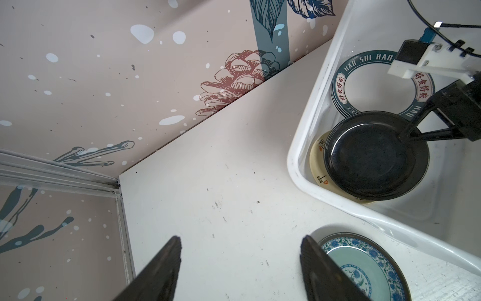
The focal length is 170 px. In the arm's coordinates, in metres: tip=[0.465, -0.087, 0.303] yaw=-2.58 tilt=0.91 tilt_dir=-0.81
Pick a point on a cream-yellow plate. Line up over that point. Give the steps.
Cream-yellow plate: pixel (316, 161)
Spot straight below the gripper: (272, 231)
Offset right in the image ≈ 0.106 m
Offset up in the image ≈ 0.127 m
Image right, in the arm's axes = (cos(yaw), sin(yaw)) = (cos(-2.58), sin(-2.58)) = (-0.846, -0.533)
Image up, in the arm's axes = (-sin(yaw), cos(yaw)) = (0.533, -0.846)
Move = offset right · image right + offset up · image up = 0.106 · (-0.846, -0.533) + 0.127 · (0.533, -0.846) = (-0.022, -0.164) m
Target = tip + move = (0.465, -0.087) + (-0.022, -0.164) = (0.443, -0.251) m
Length of the move = √((-0.022)² + (-0.164)²) = 0.165 m
Lined up already (within 0.02 m)? 0.165 ≥ 0.02, so no
